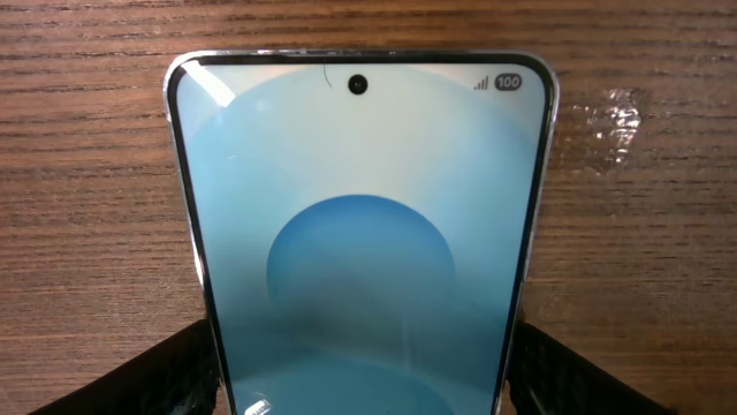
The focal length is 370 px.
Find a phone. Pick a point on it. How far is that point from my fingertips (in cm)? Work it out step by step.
Where the fingertips would meet: pixel (365, 341), depth ≈ 9.5 cm
Phone: pixel (362, 156), depth ≈ 7.1 cm
Ahead = object depth - fingertip depth = 7.1 - 9.5 = -2.4 cm
Right of the fingertips ≈ 0.0 cm
Down from the fingertips ≈ -4.4 cm
Straight-line distance = sqrt(ahead^2 + right^2 + down^2) = sqrt((-2.4)^2 + 0.0^2 + (-4.4)^2) = 5.0 cm
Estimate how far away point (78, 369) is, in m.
0.102
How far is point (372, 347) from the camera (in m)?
0.089
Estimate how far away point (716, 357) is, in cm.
10.1
